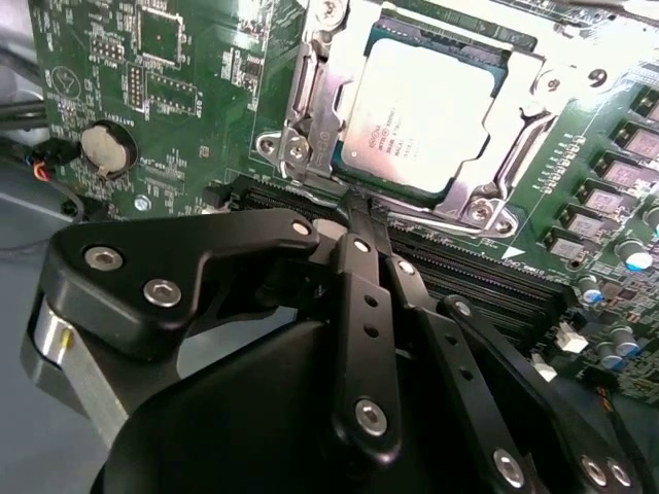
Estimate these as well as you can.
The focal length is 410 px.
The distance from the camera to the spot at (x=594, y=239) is 0.148 meters.
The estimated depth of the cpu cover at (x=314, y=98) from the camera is 0.136 meters.
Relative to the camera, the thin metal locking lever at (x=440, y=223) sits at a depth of 0.155 meters.
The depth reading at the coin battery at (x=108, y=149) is 0.165 meters.
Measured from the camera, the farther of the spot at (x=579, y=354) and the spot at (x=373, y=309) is the spot at (x=579, y=354).
